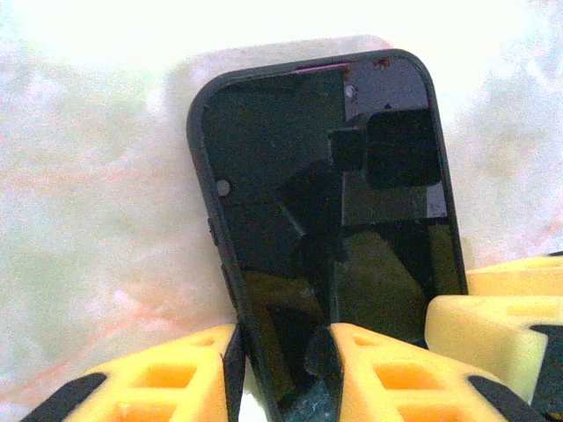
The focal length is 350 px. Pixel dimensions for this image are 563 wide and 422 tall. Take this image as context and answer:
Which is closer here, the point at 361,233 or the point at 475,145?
the point at 361,233

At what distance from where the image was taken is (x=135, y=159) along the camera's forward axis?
83 millimetres

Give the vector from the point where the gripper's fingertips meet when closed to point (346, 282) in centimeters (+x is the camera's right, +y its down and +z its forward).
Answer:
(1.7, -0.9, 0.3)

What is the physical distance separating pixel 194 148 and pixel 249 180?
0.015m

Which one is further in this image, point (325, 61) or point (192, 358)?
point (325, 61)

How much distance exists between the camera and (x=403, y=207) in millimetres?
103

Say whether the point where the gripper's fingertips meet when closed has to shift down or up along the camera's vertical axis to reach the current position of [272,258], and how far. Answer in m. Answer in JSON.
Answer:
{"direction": "up", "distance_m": 0.018}

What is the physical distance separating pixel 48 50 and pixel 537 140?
0.565 ft

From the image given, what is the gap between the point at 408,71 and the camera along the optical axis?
0.101 m

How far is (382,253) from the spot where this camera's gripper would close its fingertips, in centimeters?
3.4

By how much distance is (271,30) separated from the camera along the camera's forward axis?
96 mm

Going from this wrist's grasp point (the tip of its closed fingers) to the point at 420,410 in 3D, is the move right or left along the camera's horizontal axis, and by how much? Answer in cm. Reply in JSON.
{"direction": "right", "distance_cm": 2.2}

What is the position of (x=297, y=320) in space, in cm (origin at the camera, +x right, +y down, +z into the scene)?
(0.4, 3.0, 9.3)

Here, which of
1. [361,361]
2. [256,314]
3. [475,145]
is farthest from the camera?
[475,145]

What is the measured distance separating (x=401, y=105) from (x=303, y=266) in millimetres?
55

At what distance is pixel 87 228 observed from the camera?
0.080 meters

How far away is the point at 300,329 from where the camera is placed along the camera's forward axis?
0.308 feet

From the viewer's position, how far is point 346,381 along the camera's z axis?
0.217 feet

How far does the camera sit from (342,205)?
96mm

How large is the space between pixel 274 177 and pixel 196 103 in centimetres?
2.6

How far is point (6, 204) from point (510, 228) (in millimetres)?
165

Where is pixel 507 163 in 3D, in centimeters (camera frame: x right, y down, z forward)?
(9.0, -1.9, 13.6)

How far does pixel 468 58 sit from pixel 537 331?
3.94 inches

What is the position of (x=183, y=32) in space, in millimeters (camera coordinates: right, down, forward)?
(-25, -45, 87)

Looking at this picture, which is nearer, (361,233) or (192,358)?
(192,358)

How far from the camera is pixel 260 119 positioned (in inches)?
3.40

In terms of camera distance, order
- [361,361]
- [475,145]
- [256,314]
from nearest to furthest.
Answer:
[361,361] → [256,314] → [475,145]
